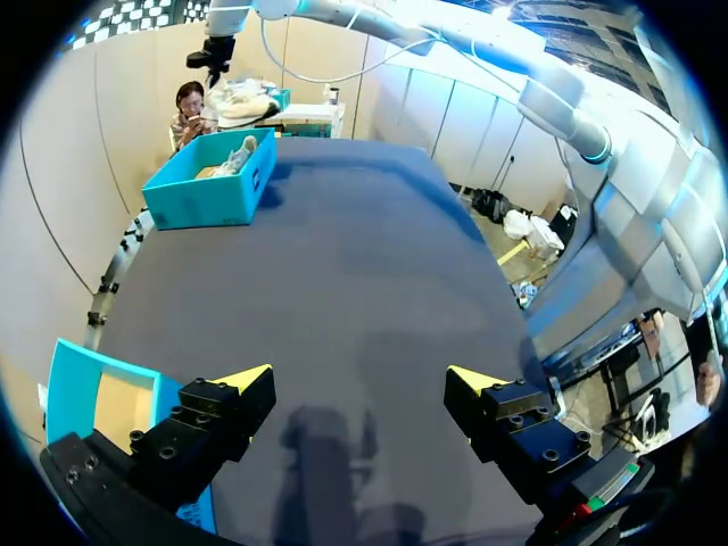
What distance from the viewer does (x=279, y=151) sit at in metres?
0.823

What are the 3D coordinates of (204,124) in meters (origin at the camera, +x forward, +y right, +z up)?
(1.033, -0.990, 0.970)

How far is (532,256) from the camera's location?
6.476ft

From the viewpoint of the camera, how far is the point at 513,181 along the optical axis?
210.7 centimetres

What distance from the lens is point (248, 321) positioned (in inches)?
15.11

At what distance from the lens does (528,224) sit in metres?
2.003

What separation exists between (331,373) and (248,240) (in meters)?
0.349

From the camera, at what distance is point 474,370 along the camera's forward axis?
0.383 metres

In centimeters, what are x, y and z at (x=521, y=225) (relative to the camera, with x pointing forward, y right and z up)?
(201.2, 162.2, 53.8)

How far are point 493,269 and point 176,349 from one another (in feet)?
2.390

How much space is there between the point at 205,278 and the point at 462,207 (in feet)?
2.517

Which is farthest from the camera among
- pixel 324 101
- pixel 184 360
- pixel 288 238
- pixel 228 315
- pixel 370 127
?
pixel 370 127

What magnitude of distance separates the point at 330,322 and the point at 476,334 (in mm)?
285

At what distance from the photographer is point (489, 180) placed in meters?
2.182

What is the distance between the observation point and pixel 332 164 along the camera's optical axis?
78.5cm

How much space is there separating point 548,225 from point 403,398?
2719 mm

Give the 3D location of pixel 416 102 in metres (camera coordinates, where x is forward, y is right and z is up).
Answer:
(1.707, 0.498, 1.588)

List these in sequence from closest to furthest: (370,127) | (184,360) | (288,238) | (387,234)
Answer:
(184,360) < (288,238) < (387,234) < (370,127)

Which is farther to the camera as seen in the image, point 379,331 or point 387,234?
point 387,234

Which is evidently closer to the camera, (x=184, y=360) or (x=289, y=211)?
(x=184, y=360)

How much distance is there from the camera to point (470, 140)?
1.894 metres

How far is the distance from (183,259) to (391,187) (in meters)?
0.636

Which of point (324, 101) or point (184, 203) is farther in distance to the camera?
point (324, 101)
